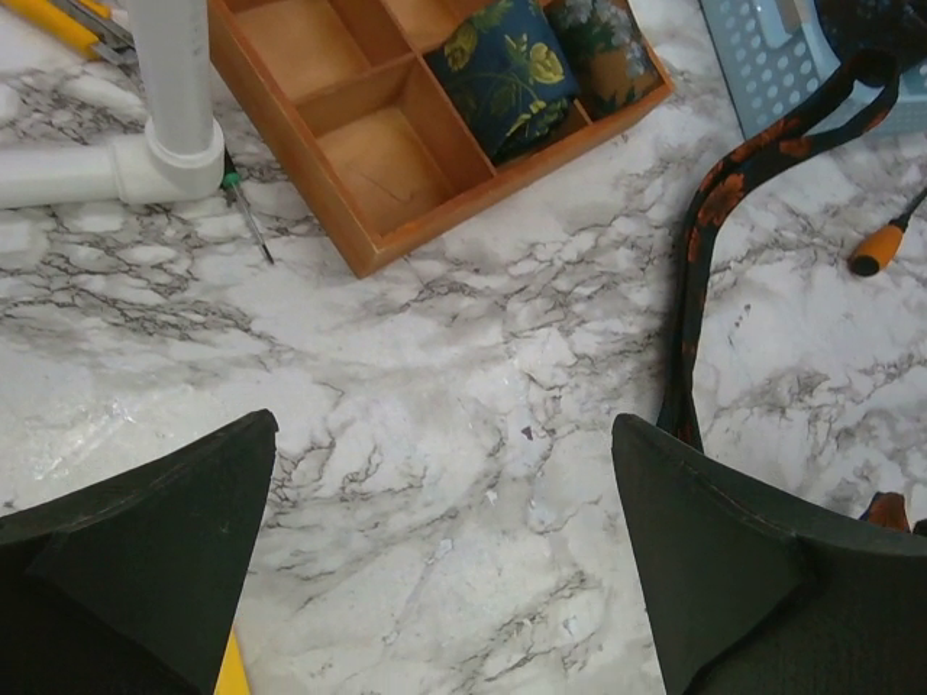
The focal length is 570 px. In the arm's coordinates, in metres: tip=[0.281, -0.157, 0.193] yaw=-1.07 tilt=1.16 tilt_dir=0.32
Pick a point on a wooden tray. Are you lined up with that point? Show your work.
Wooden tray: pixel (400, 152)
Where the gripper would land if it went straight down: (328, 462)
Offset right in the picture ≈ 0.031 m
Offset up in the picture ≈ 0.192 m
Picture right, in the arm's axes = (cos(yaw), sin(yaw)) = (cos(-1.07), sin(-1.07)) = (0.480, -0.877)
Picture up, in the arm's axes = (-sin(yaw), cos(yaw)) = (0.877, 0.480)
Move = offset right × picture right + offset up × picture up = 0.031 × (0.480, -0.877) + 0.192 × (0.877, 0.480) = (0.183, 0.065) m
Goal = tip + move = (0.281, -0.157) + (0.183, 0.065) = (0.464, -0.092) m
Distance to move = √(0.183² + 0.065²) = 0.194 m
Lined up (within 0.02 m)? 0.194 ≥ 0.02, so no
